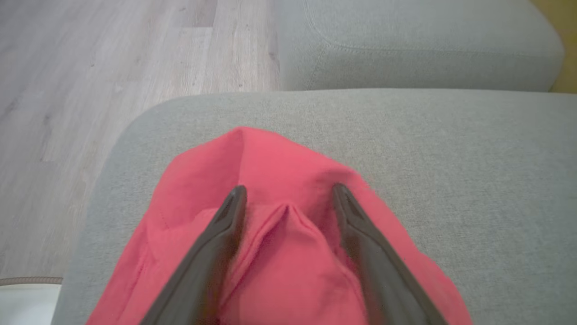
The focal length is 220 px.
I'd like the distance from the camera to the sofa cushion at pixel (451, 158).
213 millimeters

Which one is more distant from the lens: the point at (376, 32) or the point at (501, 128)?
the point at (376, 32)

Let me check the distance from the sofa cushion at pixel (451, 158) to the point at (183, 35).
1024 millimeters

